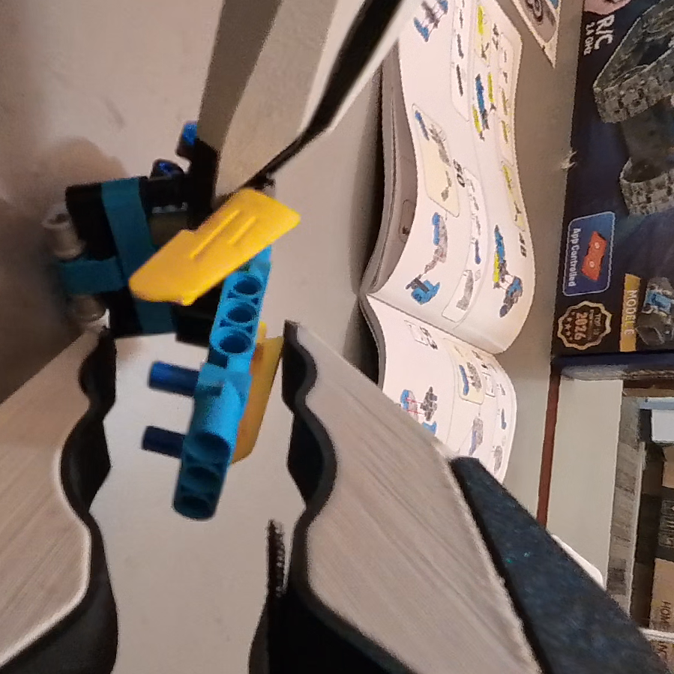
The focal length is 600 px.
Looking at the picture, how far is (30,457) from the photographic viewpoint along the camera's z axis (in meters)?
0.08

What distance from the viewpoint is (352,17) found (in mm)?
102

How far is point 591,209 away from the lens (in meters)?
0.45

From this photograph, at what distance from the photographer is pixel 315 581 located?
7.2 centimetres

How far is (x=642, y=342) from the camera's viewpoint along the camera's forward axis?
0.40m

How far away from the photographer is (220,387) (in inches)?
3.56

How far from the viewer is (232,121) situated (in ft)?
0.35

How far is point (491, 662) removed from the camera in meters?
0.07
